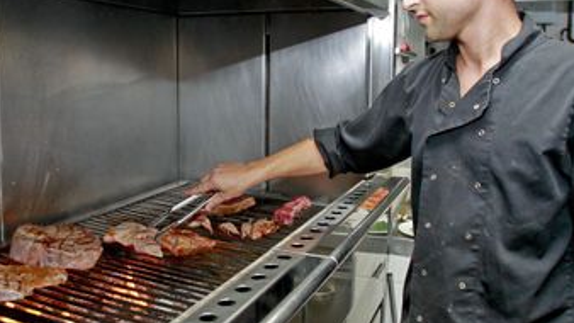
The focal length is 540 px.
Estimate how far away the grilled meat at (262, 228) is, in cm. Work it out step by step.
Endpoints: (250, 238), (279, 225)
Physical size ≈ 8.4 cm
Apparent size = √((279 - 250)² + (238 - 225)²) = 32 px
Distance from the camera = focal length · physical size / apparent size = 540 · 8.4 / 32 = 141.8 cm
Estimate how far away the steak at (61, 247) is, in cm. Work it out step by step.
Endpoints: (10, 240), (102, 251)
Physical size ≈ 20.6 cm
Apparent size = √((102 - 10)² + (251 - 240)²) = 93 px
Distance from the camera = focal length · physical size / apparent size = 540 · 20.6 / 93 = 119.6 cm
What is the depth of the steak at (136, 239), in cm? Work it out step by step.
Endpoints: (103, 235), (163, 254)
Physical size ≈ 15.2 cm
Apparent size = √((163 - 103)² + (254 - 235)²) = 63 px
Distance from the camera = focal length · physical size / apparent size = 540 · 15.2 / 63 = 130.3 cm
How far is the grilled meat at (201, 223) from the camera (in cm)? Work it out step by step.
Endpoints: (187, 223), (214, 231)
Physical size ≈ 7.5 cm
Apparent size = √((214 - 187)² + (231 - 223)²) = 28 px
Distance from the camera = focal length · physical size / apparent size = 540 · 7.5 / 28 = 144.6 cm
